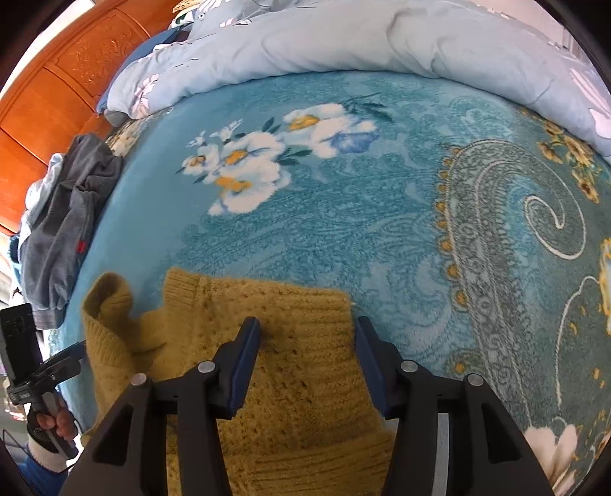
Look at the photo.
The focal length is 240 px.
[INFO] farther from viewpoint the spot at (331, 223) vs the spot at (287, 335): spot at (331, 223)
[INFO] depth to the spot at (287, 442) (m): 0.095
[INFO] camera-to-spot at (156, 135) distance (m): 0.327
[INFO] the spot at (287, 335) distance from the spot at (331, 223) (m): 0.079
[INFO] the spot at (378, 284) distance from viewpoint (m): 0.131
[INFO] true distance the spot at (378, 284) to the spot at (156, 135) (m): 0.450
